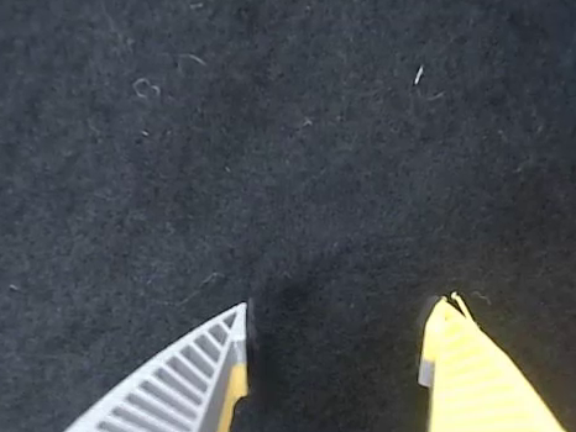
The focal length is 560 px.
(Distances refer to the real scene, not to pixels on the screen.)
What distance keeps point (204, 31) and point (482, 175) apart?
71 mm

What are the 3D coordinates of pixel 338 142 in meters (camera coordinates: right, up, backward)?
(0.011, 0.017, -0.129)

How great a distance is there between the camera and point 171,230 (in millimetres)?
129

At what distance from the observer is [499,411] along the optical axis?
89mm

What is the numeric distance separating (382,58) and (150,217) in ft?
0.210

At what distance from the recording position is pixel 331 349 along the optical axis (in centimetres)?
13.1

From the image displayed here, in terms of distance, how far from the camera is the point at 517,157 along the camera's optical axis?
130 mm

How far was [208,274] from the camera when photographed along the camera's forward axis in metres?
0.129

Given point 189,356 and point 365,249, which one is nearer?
point 189,356

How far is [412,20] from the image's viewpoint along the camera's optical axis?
12.9 cm

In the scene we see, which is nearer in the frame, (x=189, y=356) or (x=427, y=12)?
(x=189, y=356)

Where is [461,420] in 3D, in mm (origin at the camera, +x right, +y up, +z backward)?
(27, -32, -88)

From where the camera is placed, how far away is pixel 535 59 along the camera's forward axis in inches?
5.12

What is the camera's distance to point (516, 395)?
0.302 ft

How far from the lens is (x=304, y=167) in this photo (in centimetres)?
12.9

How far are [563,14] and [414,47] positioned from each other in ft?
0.113

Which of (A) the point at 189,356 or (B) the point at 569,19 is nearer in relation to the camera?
(A) the point at 189,356

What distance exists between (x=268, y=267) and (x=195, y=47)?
2.06 inches

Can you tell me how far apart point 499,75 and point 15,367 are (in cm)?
13.0

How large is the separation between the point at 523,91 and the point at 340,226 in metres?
0.052

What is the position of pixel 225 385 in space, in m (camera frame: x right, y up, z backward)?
(-0.011, -0.031, -0.102)
